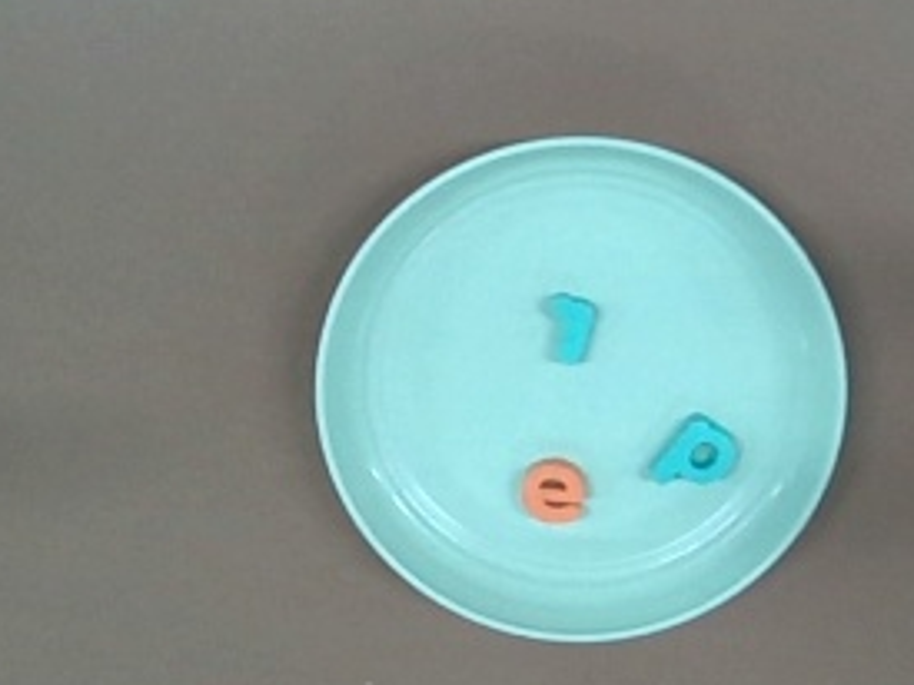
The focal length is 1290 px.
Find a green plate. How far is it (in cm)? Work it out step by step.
Position in the image: (579, 390)
Endpoints: (348, 273), (815, 506)
Apparent size = √((815 - 348)² + (506 - 273)²) = 522 px
Actual size ≈ 19.8 cm
Depth = focal length · actual size / apparent size = 1290 · 19.8 / 522 = 48.9 cm
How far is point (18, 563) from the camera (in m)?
0.528
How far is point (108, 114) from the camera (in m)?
0.480
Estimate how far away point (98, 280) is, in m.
0.497
